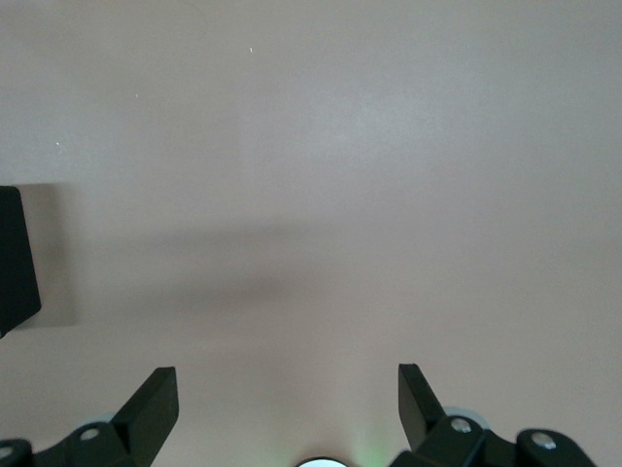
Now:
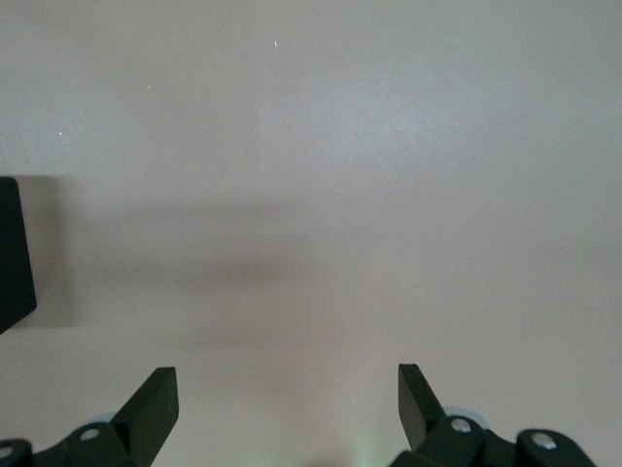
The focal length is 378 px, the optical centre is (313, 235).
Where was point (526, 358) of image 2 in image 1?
[509, 335]
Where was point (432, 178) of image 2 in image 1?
[406, 166]
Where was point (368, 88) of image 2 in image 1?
[340, 85]
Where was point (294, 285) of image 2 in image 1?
[282, 275]
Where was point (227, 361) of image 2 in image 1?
[223, 352]
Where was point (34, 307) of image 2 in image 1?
[39, 309]
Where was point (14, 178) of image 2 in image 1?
[16, 187]
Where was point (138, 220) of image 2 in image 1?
[132, 220]
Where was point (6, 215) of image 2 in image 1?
[10, 221]
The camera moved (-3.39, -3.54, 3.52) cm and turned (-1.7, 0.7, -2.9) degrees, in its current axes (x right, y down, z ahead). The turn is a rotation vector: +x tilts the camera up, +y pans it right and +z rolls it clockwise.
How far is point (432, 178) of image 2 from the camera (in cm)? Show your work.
Same point in image 1: (406, 166)
Lens distortion: small
With the camera's turn undone = (406, 166) rotated by (1.7, -0.7, 2.9) degrees = (405, 159)
Disparity in x = 405 − 432 = -27 px
Pixels from centre = 405 − 313 = 92 px
Depth = (focal length × move right − pixels from centre × move ahead) ÷ disparity = (378 × (-3.39) − 92 × 3.52) ÷ (-27) = (-1281.42 − 323.84) ÷ (-27) = -1605.26 ÷ (-27) = 59.5 cm
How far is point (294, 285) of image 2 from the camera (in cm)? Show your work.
Same point in image 1: (282, 275)
Lens distortion: small
With the camera's turn undone = (282, 275) rotated by (1.7, -0.7, 2.9) degrees = (276, 262)
Disparity in y = 262 − 285 = -23 px
Pixels from centre = 262 − 235 = 27 px
Depth = (focal length × move down − pixels from centre × move ahead) ÷ disparity = (378 × (-3.54) − 27 × 3.52) ÷ (-23) = (-1338.12 − 95.04) ÷ (-23) = -1433.16 ÷ (-23) = 62.3 cm
